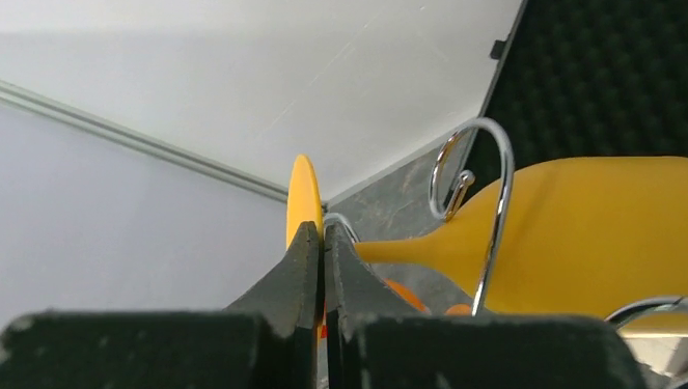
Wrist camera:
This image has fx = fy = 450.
### Compute the depth difference, the spot at pixel (623, 48) minus the spot at pixel (668, 274). Round it.
23 cm

### Compute the depth difference, the spot at pixel (191, 143) minus the spot at pixel (677, 133). Round it.
57 cm

### Estimate depth: the spot at pixel (622, 280). Round it.
16 cm

### What's the camera depth reading for the spot at pixel (538, 290)? Round it.
16 cm

### Let me know whether the spot at pixel (652, 229) is farther from the camera than 8 cm.
yes

### Give an estimate of the distance between the spot at pixel (652, 229) and the spot at pixel (538, 290). Round it.
5 cm

### what's the real distance the spot at pixel (622, 280) to the spot at pixel (191, 143)
Round it.
89 cm

